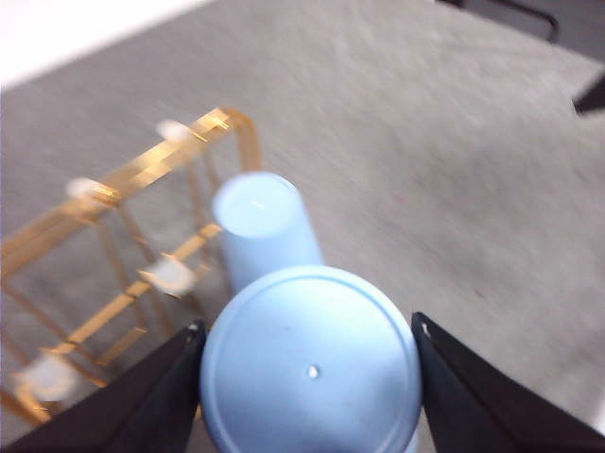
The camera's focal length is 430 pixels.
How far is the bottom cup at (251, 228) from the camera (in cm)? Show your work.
True size ≈ 6.3 cm
Endpoints: (220, 240), (306, 210)
Size in the image = sqrt((306 - 220)^2 + (240 - 210)^2) = 91 px
Depth = focal length * true size / size in the image = 430 * 6.3 / 91 = 29.8 cm
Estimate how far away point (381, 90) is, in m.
0.632
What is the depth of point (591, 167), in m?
0.540
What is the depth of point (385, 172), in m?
0.524
